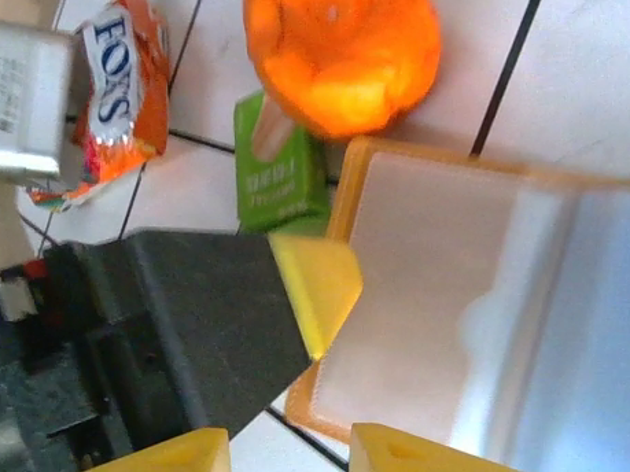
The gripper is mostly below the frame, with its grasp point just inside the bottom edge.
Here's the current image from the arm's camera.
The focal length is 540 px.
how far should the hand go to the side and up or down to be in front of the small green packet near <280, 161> left: 0.0 centimetres and up: 0.6 centimetres
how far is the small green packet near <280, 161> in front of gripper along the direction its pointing about 15.5 centimetres
